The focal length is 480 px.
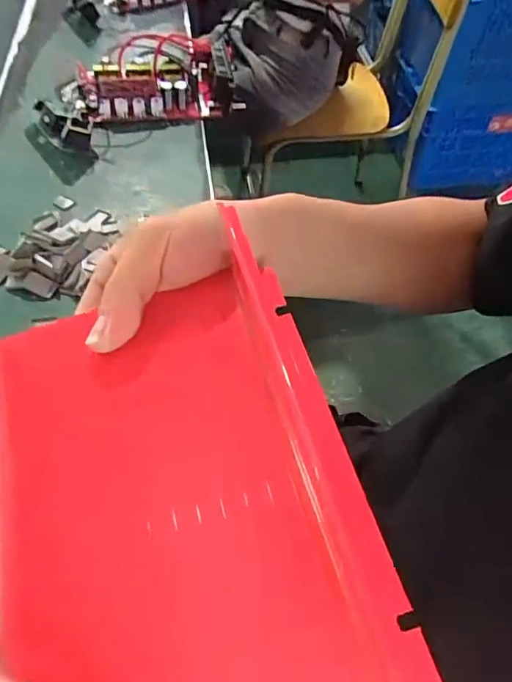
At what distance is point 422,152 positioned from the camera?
1.41 metres

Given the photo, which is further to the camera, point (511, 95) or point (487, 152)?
point (487, 152)

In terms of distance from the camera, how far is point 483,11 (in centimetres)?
102.3

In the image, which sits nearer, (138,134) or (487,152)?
(138,134)

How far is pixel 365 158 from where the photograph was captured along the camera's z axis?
5.517ft

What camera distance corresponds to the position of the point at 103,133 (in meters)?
0.65

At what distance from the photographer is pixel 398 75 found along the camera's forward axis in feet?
4.82

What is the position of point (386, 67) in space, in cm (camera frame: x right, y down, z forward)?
(39.4, -82.1, 143.1)

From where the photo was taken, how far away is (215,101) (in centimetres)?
68.7

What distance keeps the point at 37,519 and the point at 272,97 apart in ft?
4.08

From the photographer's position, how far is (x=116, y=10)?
90.6 centimetres

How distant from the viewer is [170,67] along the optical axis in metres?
0.70

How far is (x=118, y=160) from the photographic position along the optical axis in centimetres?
61.0

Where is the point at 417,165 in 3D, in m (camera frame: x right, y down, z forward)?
(0.485, -0.529, 1.434)

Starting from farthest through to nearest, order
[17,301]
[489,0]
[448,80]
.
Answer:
1. [448,80]
2. [489,0]
3. [17,301]

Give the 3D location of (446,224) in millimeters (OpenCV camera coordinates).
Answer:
(143, -88, 359)

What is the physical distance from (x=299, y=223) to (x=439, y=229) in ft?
0.42

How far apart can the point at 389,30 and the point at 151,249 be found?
104.4 cm

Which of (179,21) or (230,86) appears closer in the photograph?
(230,86)

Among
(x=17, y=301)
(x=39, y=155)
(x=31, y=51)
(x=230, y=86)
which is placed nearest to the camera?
(x=17, y=301)

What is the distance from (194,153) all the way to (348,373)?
76.6 centimetres

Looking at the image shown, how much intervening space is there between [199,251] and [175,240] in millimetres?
13

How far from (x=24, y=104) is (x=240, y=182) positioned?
1.21 meters
